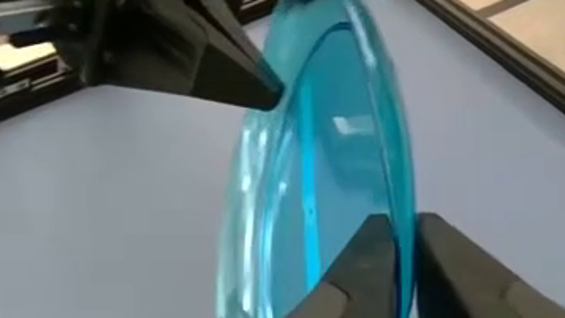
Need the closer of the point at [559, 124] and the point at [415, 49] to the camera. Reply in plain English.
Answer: Checking the point at [559, 124] against the point at [415, 49], the one with less depth is the point at [559, 124].
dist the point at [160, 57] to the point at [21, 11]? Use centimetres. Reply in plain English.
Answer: Between the point at [160, 57] and the point at [21, 11], the distance is 5.0 cm.
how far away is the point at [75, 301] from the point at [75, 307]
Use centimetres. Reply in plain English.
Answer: Between the point at [75, 307] and the point at [75, 301], the distance is 0.5 cm.
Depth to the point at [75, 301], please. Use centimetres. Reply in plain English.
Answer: The camera sees the point at [75, 301] at a depth of 39.0 cm.
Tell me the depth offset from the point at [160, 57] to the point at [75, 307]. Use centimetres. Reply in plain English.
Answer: Seen from the camera, the point at [75, 307] lies further off than the point at [160, 57] by about 16.8 cm.
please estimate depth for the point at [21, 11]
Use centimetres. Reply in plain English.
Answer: The point at [21, 11] lies at roughly 19.7 cm from the camera.
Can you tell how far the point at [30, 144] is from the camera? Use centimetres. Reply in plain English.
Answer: The depth of the point at [30, 144] is 54.7 cm.
